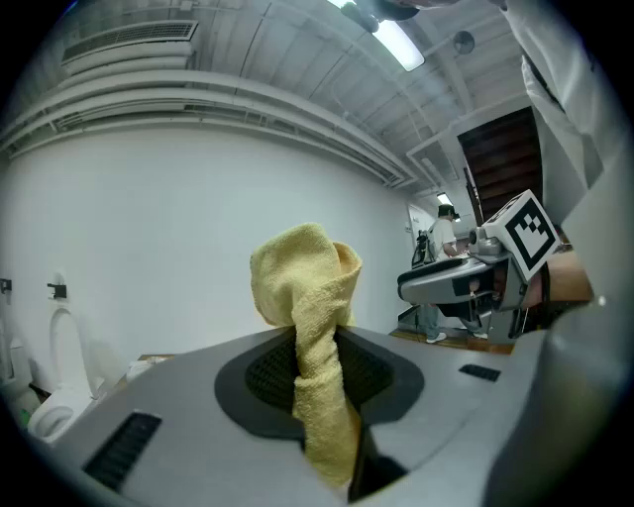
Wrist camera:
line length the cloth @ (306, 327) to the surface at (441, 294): 5.0 in
